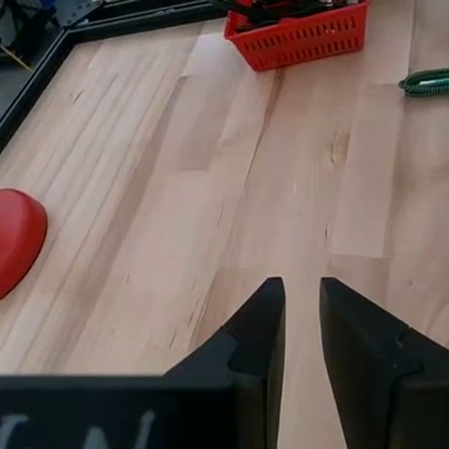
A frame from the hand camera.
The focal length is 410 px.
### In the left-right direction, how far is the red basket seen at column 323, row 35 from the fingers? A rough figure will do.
Maybe 5 cm to the right.

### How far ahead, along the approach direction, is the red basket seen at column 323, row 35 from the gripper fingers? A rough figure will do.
36 cm ahead.

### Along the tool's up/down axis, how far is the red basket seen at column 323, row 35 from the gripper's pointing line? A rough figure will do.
I'd say 10 cm up.

